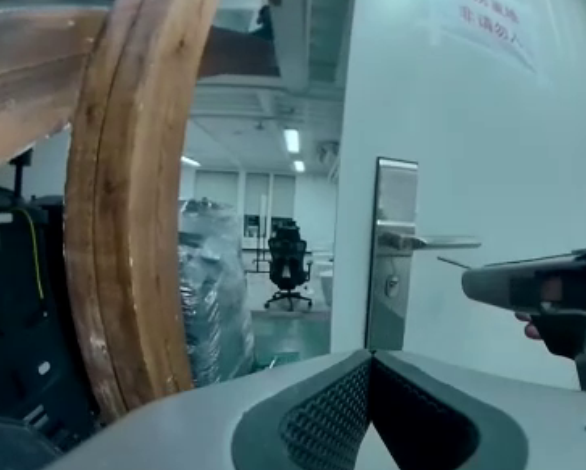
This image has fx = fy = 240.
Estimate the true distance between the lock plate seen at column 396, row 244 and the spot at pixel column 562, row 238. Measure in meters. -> 0.431 meters
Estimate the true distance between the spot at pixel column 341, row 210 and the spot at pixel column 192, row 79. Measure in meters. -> 0.393 meters
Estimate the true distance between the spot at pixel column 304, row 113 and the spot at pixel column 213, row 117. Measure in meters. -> 1.273 meters
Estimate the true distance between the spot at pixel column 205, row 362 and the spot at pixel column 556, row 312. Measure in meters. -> 1.069 meters
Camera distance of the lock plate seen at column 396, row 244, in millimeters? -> 344 millimeters
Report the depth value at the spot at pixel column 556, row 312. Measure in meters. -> 0.079 meters
